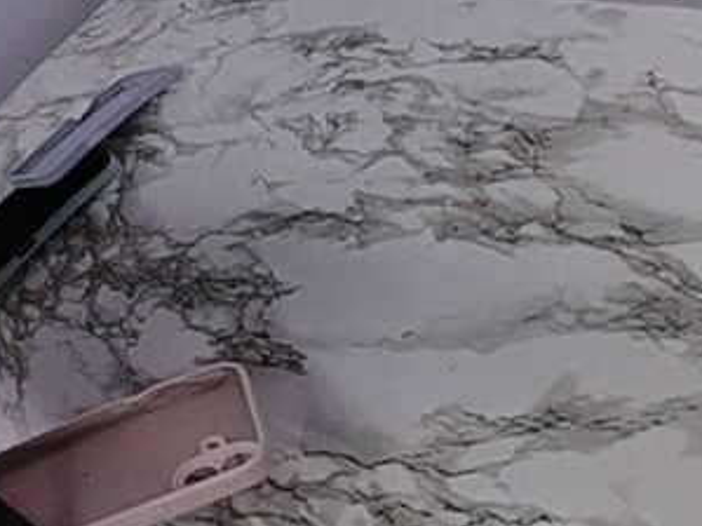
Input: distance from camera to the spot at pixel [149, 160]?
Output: 0.600 m
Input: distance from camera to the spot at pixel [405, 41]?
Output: 0.571 m
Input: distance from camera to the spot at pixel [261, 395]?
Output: 0.411 m
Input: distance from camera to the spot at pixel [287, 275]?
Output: 0.458 m
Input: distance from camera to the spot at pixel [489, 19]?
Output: 0.549 m
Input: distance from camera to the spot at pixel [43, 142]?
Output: 0.632 m
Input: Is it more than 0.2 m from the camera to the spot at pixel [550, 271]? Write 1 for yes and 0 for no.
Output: 1
